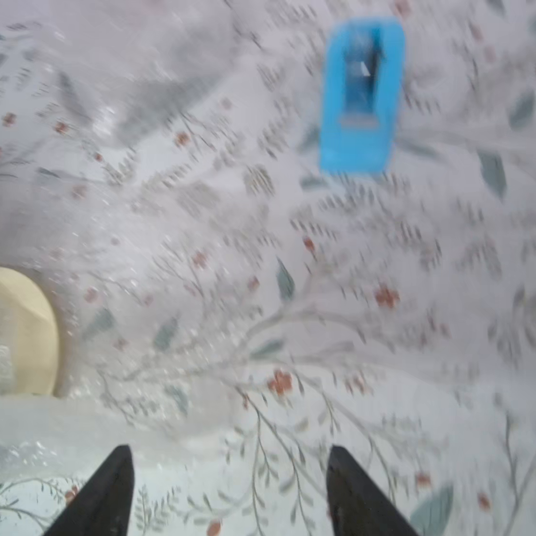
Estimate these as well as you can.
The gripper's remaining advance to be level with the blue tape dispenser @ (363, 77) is 20.0 cm.
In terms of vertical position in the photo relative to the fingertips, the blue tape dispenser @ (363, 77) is further up.
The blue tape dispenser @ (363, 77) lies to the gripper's right.
